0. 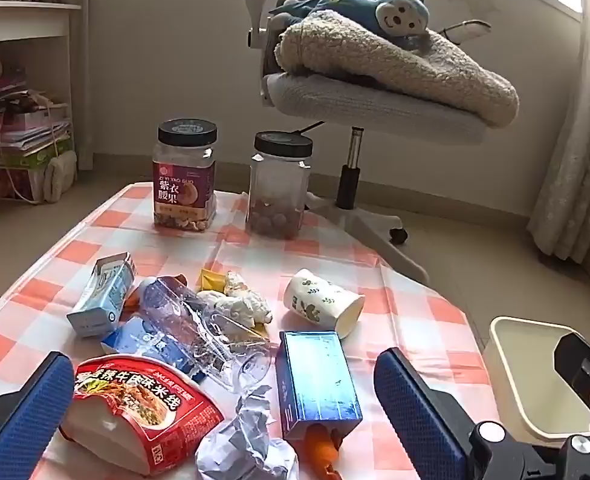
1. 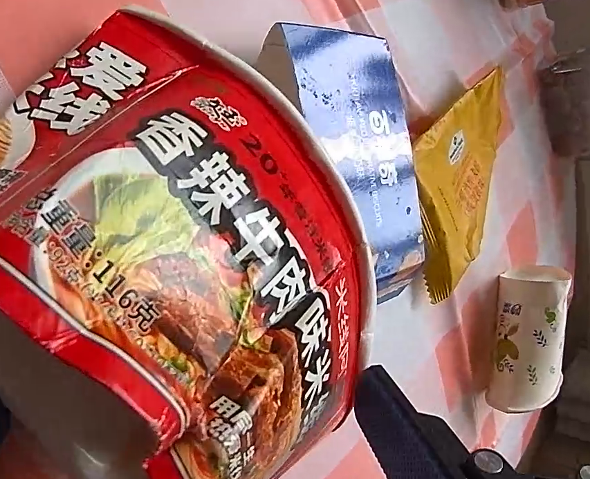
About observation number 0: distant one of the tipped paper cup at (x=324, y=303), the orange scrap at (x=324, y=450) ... tipped paper cup
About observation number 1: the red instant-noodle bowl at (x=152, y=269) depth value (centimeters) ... 6.8
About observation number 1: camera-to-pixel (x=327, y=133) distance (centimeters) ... 13.7
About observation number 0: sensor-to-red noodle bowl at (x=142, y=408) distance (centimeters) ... 24.2
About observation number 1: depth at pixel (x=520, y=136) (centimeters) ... 29.6
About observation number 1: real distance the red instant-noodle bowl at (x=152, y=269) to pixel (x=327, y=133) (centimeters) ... 8.7
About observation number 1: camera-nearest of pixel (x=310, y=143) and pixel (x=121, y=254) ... pixel (x=121, y=254)
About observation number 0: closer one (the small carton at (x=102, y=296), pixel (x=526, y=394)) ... small carton at (x=102, y=296)
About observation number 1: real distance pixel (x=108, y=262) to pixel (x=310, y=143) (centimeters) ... 6.5
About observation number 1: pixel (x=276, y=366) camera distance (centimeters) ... 8.3
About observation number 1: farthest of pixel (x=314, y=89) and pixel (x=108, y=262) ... pixel (x=314, y=89)
